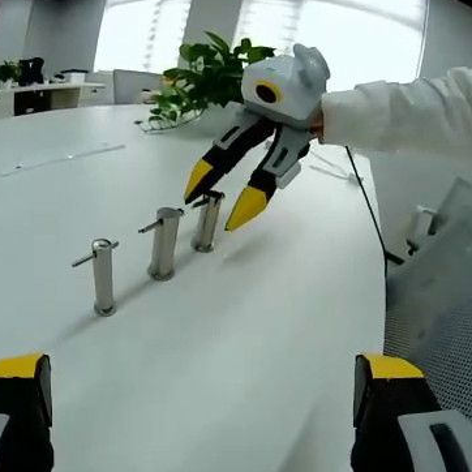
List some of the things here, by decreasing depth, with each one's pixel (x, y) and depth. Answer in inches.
green potted plant: [213, 74], 29.7 in
metal cylinder with pin: [202, 240], 11.7 in
metal cylinder with pin: [164, 228], 8.8 in
metal cylinder with pin: [101, 256], 6.8 in

